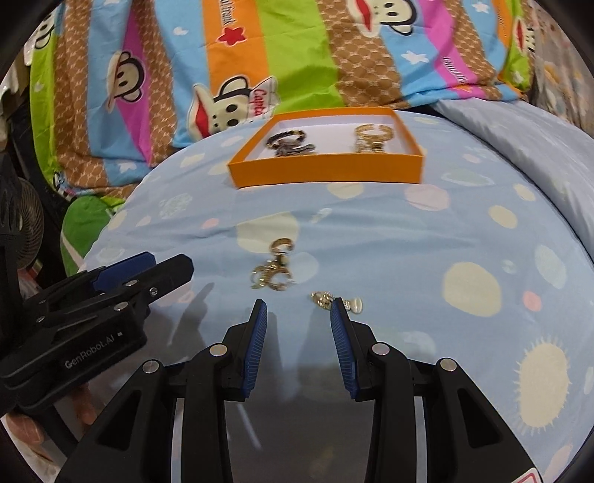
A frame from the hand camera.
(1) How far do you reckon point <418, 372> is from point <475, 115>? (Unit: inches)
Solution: 17 in
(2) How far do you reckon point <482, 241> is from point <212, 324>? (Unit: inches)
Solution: 8 in
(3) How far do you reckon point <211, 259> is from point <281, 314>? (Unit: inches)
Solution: 3 in
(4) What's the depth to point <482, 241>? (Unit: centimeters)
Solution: 14 cm
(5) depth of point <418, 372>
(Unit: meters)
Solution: 0.07 m
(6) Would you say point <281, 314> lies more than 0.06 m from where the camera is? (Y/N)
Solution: Y
